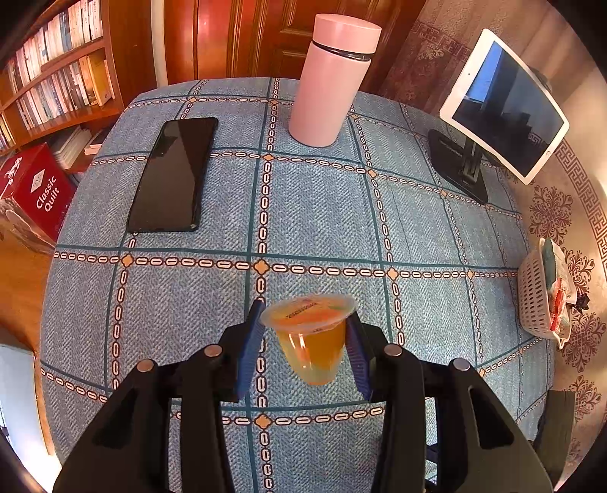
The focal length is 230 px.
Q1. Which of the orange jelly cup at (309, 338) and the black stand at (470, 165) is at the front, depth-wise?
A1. The orange jelly cup

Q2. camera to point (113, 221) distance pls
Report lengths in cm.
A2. 18 centimetres

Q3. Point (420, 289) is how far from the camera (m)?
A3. 0.22 metres

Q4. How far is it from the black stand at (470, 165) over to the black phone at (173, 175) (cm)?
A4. 43 centimetres

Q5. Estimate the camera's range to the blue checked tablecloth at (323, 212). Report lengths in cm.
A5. 23 centimetres

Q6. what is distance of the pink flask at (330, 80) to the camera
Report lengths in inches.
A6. 7 inches

